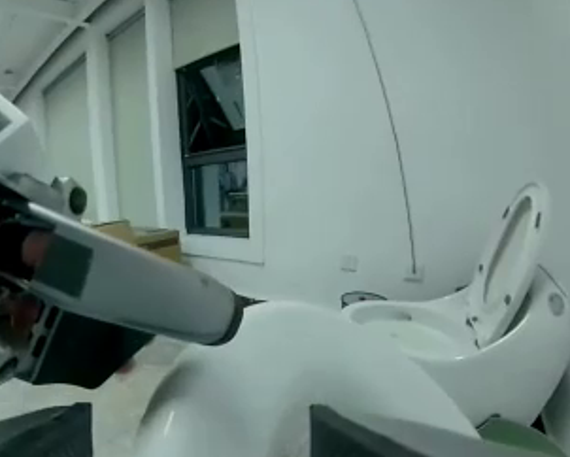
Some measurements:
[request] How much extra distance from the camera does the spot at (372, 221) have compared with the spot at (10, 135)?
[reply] 4.7 ft
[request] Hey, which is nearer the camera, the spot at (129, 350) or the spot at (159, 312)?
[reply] the spot at (159, 312)
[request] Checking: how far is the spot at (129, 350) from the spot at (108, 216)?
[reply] 9.8 ft
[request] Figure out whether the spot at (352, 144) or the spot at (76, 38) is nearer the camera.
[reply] the spot at (352, 144)
